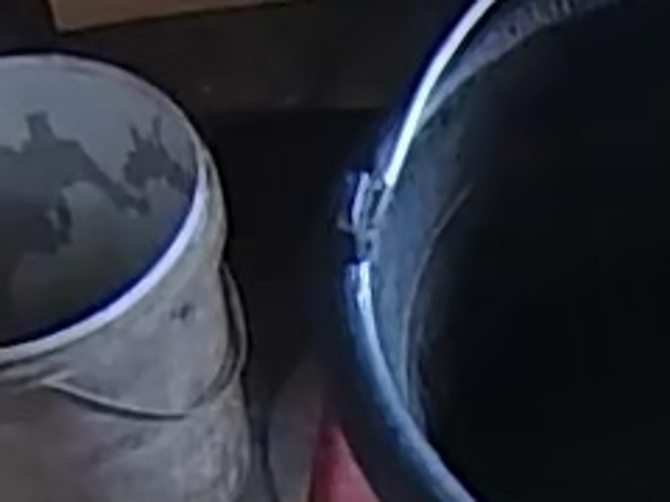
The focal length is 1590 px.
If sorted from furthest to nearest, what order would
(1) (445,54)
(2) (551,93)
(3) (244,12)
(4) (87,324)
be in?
(3) (244,12)
(4) (87,324)
(2) (551,93)
(1) (445,54)

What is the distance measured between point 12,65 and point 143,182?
0.503ft

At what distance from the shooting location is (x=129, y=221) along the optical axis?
1.426 meters

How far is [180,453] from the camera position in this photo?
1300 mm

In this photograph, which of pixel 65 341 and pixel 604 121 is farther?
pixel 65 341

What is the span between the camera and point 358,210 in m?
0.441

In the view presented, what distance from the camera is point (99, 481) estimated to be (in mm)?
1250

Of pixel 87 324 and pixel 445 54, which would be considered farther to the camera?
pixel 87 324

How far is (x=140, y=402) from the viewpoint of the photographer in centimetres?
118.5

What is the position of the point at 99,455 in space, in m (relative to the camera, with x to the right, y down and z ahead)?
(-0.176, 0.154, 1.223)

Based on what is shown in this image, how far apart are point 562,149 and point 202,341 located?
65.3 centimetres

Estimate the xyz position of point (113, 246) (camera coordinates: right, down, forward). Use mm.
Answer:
(-198, -4, 1454)

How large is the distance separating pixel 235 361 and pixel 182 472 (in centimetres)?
10.6

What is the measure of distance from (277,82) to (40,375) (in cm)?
39.7

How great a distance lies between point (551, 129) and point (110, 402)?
621mm

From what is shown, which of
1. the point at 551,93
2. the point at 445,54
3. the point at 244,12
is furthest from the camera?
the point at 244,12

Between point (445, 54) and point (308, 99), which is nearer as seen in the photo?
point (445, 54)

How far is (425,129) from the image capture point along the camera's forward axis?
483 mm

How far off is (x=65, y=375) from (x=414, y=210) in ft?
2.289

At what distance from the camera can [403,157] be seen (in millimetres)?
471

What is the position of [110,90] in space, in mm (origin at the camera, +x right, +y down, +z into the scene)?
(-177, -128, 1286)

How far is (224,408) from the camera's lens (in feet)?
4.406

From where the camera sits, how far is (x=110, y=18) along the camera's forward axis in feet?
4.609
